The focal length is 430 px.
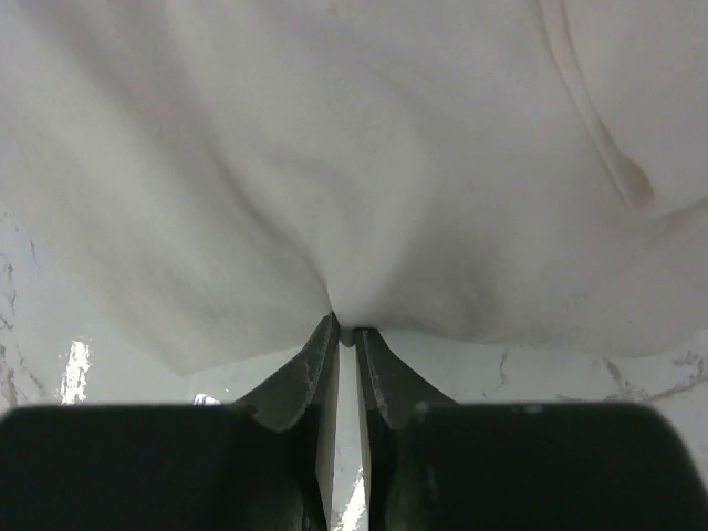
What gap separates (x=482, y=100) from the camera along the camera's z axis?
5.05 inches

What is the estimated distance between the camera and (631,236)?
0.129m

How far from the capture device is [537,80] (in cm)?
12.5

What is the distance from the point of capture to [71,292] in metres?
0.171

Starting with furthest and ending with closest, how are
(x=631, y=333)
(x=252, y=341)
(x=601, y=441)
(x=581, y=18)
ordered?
(x=252, y=341), (x=631, y=333), (x=581, y=18), (x=601, y=441)

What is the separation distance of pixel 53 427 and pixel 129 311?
14.8 centimetres

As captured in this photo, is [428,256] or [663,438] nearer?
[663,438]

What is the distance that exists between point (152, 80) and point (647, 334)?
18.3cm

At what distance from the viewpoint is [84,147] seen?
0.153 metres

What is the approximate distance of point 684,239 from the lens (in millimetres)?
127

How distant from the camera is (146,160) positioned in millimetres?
149

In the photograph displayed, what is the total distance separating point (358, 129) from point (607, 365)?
11.3 cm

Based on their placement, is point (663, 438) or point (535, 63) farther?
point (535, 63)

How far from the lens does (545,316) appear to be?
0.139m

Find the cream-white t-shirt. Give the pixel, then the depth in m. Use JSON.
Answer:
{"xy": [333, 166], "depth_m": 0.141}

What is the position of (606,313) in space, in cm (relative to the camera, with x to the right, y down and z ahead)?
(8.1, 1.5, 13.6)

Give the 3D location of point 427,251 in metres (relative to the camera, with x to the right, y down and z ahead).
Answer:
(0.024, -0.005, 0.140)
